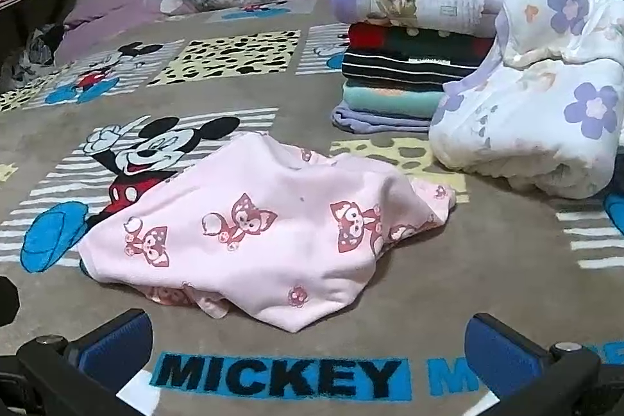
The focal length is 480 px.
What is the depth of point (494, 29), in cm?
44.3
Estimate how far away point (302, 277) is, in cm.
32.2
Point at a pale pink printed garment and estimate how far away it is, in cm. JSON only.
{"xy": [277, 230], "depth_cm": 34.0}
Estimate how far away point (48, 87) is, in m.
0.941
